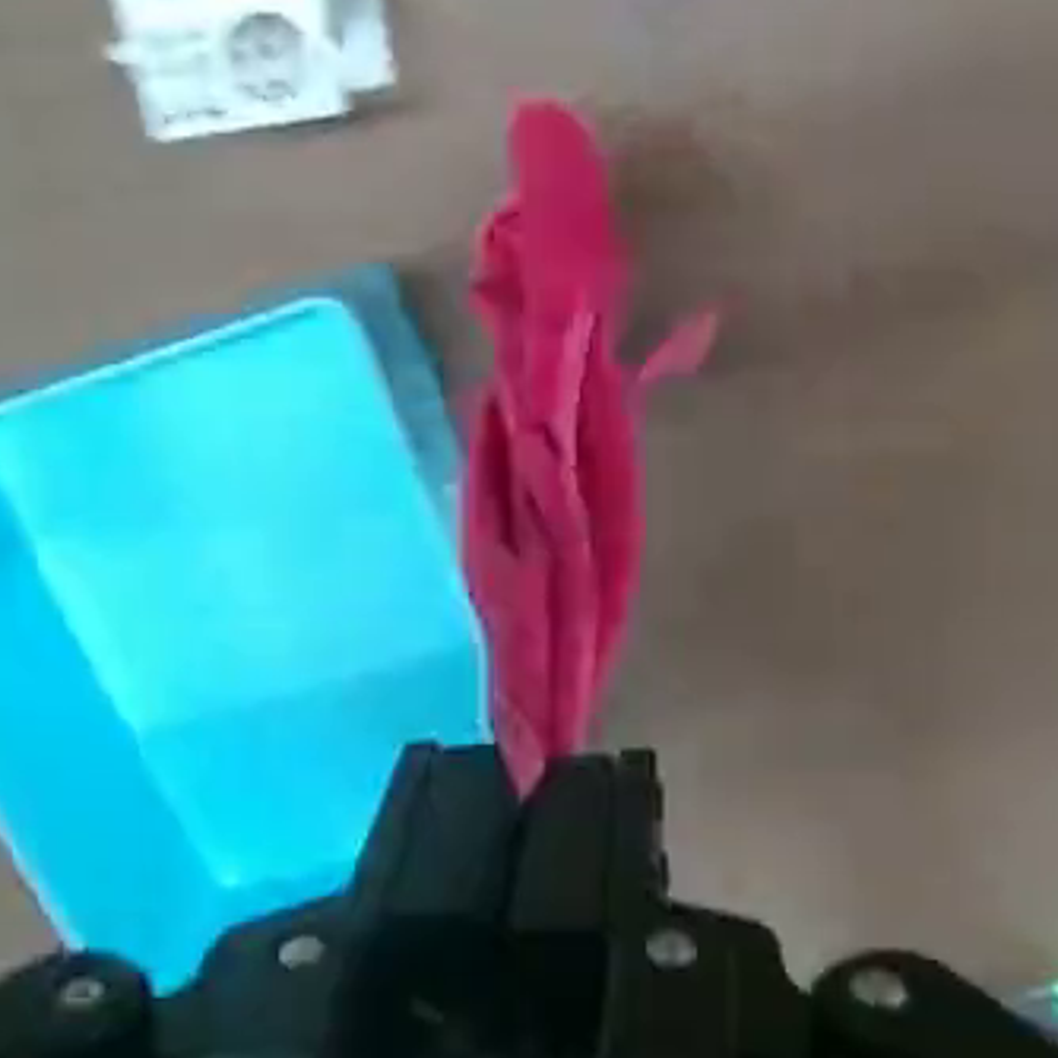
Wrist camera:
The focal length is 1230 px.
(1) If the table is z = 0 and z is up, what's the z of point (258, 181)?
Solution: It's 0.0 cm up.
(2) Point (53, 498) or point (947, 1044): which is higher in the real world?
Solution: Point (947, 1044) is higher.
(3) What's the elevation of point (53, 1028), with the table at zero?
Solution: Its height is 46.0 cm.
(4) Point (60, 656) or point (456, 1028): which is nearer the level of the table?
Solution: Point (60, 656) is lower.
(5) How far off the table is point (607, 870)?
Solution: It's 43.4 cm up.
